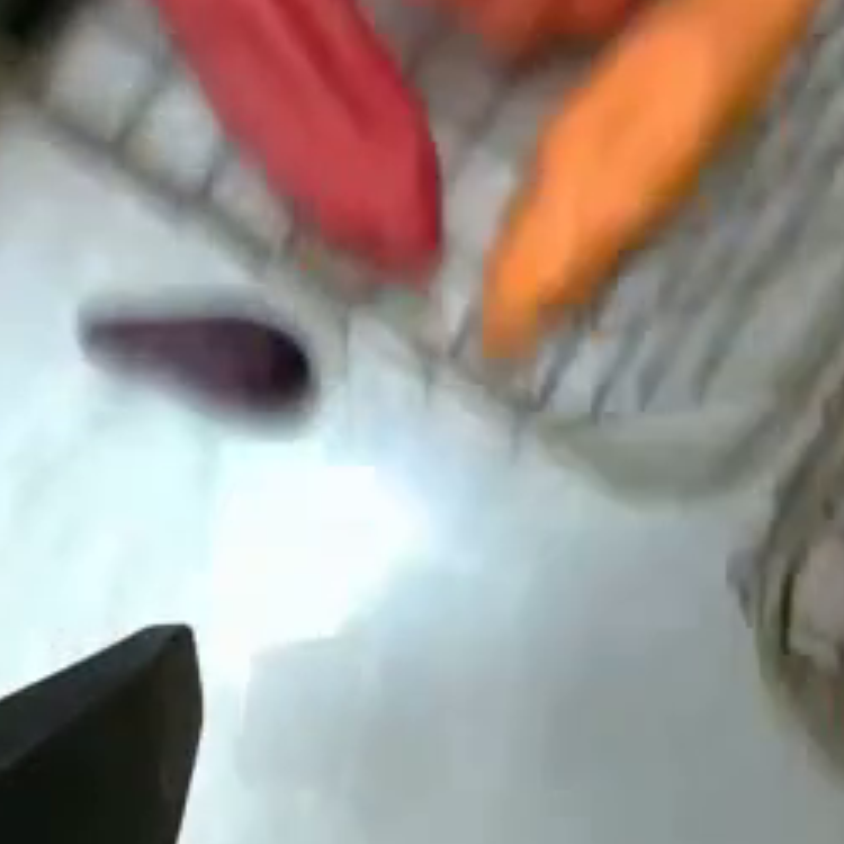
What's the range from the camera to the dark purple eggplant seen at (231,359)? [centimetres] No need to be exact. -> That's 26 centimetres.
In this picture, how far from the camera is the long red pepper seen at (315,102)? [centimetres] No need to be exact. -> Somewhere near 25 centimetres.
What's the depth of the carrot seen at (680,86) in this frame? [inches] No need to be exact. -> 10 inches, roughly.
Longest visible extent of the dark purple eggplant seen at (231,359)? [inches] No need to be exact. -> Looks like 2 inches.
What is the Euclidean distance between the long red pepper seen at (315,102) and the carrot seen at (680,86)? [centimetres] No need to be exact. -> approx 9 centimetres
